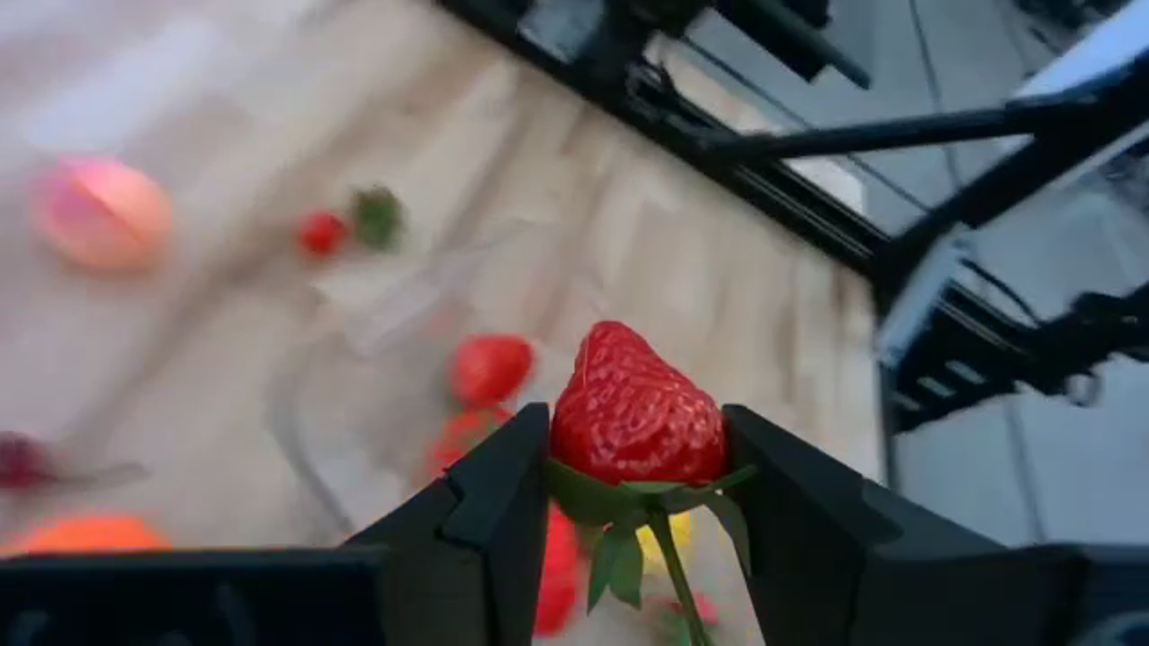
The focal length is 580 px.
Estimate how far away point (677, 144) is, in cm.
57.7
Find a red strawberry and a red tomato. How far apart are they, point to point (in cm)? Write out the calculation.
Red strawberry: pixel (636, 427), depth ≈ 8.8 cm
Red tomato: pixel (492, 359), depth ≈ 32.3 cm
Gap in the image plane ≈ 5.7 cm
Depth gap = 32.3 − 8.8 = 23.5 cm
Distance = √(gap in the image plane² + depth gap²) = √(5.7² + 23.5²) = 24.2 cm
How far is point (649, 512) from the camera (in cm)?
8.9
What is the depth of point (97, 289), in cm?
28.7
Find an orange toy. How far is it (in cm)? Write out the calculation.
Location: (101, 203)
Edges: (103, 160), (103, 268)
Apparent span = 268 − 160 = 108 px
True span ≈ 5.1 cm
Depth = focal length × true span / apparent span = 580 × 5.1 / 108 = 27.4 cm
